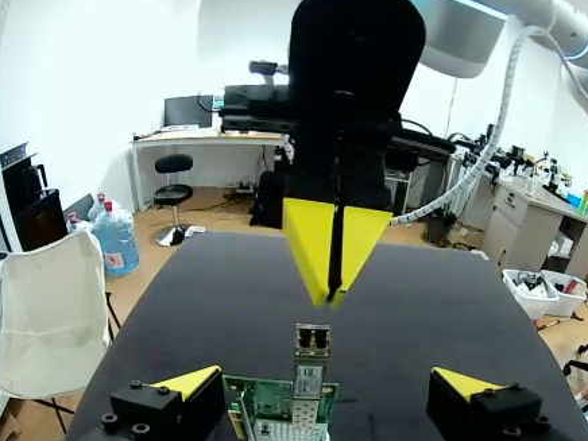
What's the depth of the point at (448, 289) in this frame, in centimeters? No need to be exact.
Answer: Roughly 45cm.
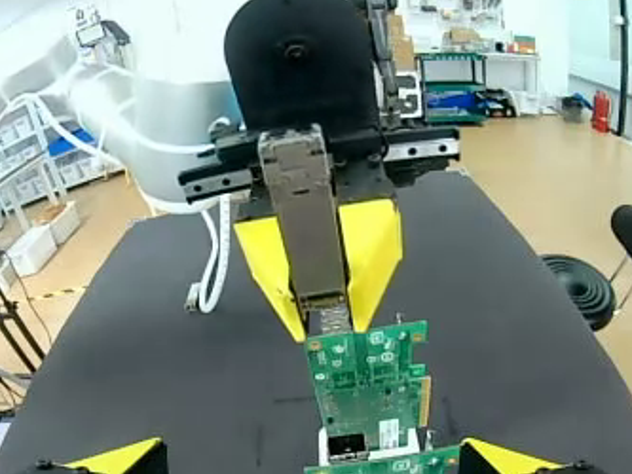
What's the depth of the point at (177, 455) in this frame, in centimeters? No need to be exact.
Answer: Roughly 30cm.
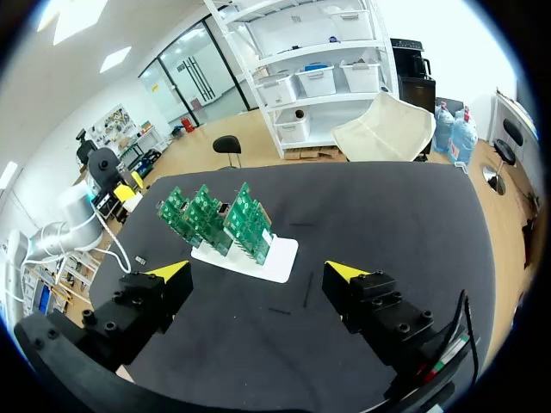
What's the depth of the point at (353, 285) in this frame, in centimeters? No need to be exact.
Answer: Roughly 7cm.
